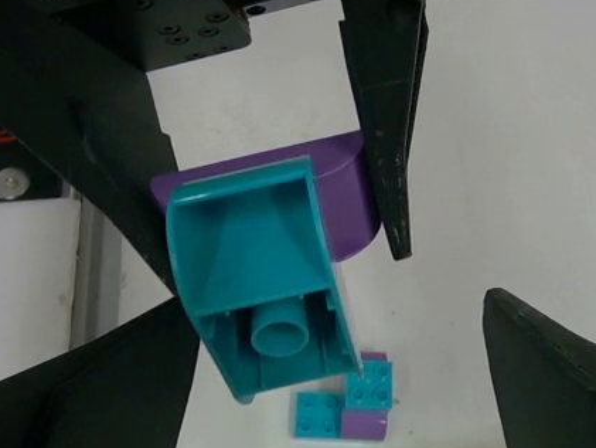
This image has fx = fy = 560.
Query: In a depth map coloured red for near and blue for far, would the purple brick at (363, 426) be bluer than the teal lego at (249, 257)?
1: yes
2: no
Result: 1
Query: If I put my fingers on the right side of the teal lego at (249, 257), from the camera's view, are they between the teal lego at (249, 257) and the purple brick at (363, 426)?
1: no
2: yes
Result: 2
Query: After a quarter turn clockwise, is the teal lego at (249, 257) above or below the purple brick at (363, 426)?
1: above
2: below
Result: 1
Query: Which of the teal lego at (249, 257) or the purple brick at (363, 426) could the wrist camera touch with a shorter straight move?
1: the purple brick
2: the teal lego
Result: 2
